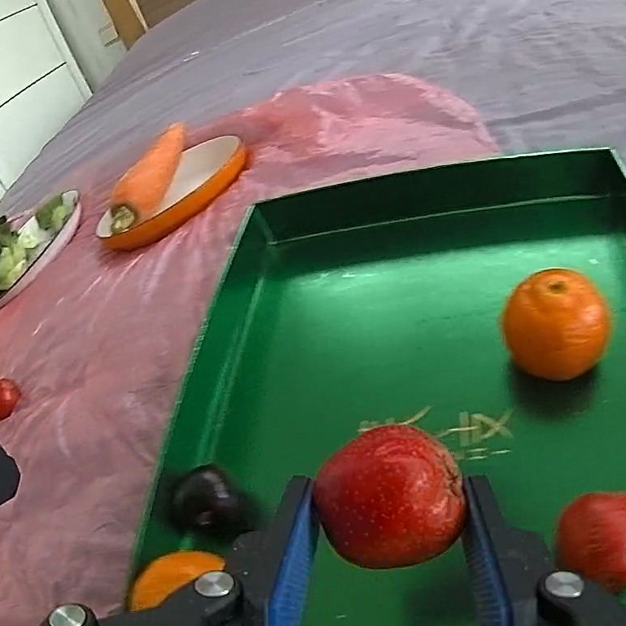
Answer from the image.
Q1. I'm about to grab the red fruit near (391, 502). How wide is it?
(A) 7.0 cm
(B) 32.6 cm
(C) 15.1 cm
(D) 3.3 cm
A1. D

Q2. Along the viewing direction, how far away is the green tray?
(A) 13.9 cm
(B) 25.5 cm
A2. B

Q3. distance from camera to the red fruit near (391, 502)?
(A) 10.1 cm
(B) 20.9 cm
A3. A

